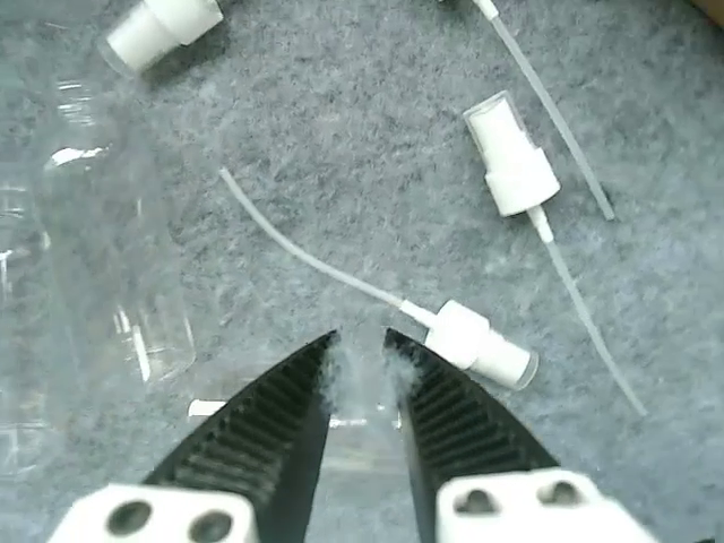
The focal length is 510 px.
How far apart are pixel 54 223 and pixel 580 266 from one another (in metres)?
0.217

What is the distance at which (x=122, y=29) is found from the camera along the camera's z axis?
0.591 feet

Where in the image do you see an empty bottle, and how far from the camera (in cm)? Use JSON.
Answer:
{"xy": [114, 260], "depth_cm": 21.4}

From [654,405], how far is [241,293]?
7.29 inches

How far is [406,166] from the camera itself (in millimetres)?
204

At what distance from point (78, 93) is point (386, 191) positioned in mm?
127

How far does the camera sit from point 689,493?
0.762ft

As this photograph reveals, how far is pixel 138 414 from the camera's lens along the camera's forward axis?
22.8cm

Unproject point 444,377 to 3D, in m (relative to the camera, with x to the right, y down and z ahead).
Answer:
(0.019, 0.024, 0.116)

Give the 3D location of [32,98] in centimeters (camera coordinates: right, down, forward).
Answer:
(-13.0, -6.8, 20.1)

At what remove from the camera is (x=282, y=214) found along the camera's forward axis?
209mm

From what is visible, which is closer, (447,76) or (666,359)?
(447,76)

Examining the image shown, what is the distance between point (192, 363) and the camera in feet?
0.730

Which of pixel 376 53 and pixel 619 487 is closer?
pixel 376 53

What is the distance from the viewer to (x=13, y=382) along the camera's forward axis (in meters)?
0.225

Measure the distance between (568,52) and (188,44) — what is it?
0.143 metres

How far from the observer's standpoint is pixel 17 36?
19.7cm

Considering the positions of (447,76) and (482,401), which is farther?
(447,76)
